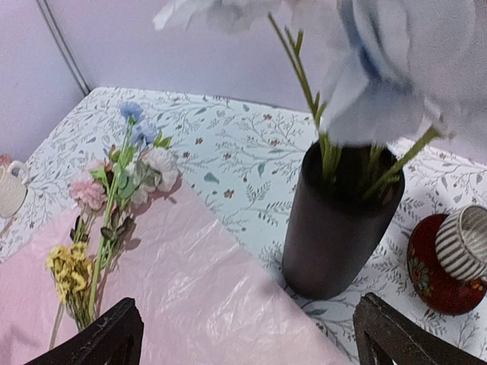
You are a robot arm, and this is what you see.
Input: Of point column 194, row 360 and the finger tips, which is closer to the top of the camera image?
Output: the finger tips
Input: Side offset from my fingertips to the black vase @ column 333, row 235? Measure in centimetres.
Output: right by 6.3 cm
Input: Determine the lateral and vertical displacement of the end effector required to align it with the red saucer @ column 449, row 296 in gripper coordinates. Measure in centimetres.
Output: right by 27.9 cm; down by 16.3 cm
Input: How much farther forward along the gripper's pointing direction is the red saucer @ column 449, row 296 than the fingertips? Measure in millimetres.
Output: roughly 99 mm
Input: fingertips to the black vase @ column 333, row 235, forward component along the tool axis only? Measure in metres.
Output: roughly 0.081 m
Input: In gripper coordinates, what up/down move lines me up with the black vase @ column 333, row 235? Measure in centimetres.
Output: down by 2.3 cm
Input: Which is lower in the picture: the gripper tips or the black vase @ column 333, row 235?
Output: the gripper tips
